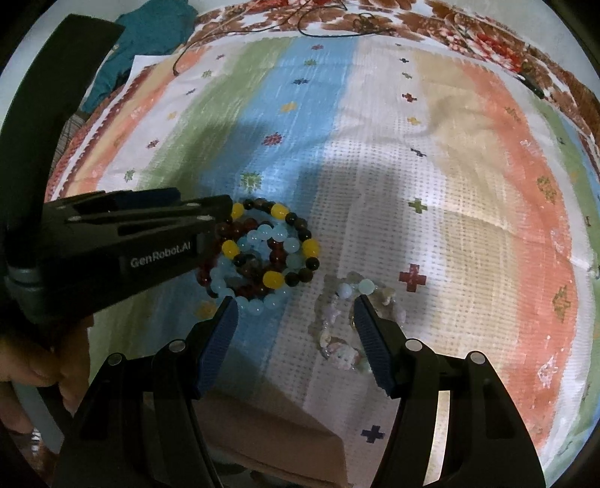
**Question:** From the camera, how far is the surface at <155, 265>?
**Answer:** 6.4 centimeters, roughly.

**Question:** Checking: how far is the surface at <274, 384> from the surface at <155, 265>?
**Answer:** 12.1 centimeters or so.

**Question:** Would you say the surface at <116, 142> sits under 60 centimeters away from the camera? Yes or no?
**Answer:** Yes.

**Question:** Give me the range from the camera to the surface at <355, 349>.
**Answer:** 13.8 centimeters.

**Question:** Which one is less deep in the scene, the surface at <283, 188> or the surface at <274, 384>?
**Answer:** The surface at <274, 384> sits closer.

